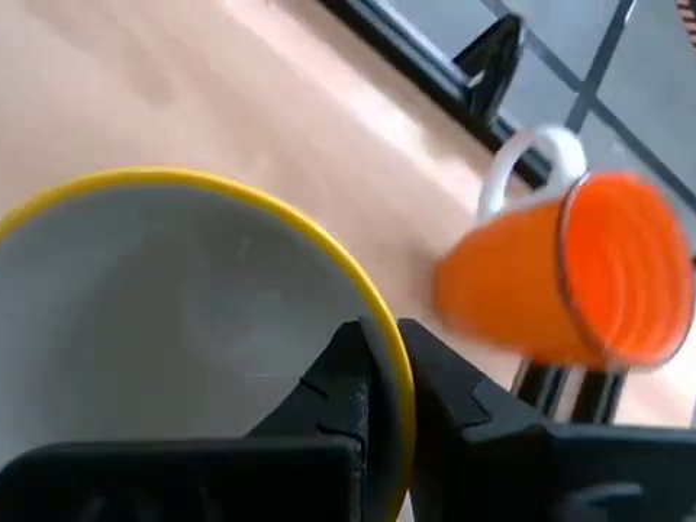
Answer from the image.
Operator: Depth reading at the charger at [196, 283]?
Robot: I can't spot any charger.
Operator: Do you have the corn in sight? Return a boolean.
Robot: False
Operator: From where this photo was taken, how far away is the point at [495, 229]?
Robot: The point at [495, 229] appears at a camera distance of 0.229 m.
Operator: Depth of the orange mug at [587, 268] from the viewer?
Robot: The scene depth at the orange mug at [587, 268] is 0.244 m.
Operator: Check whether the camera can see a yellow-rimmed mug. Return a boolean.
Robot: True
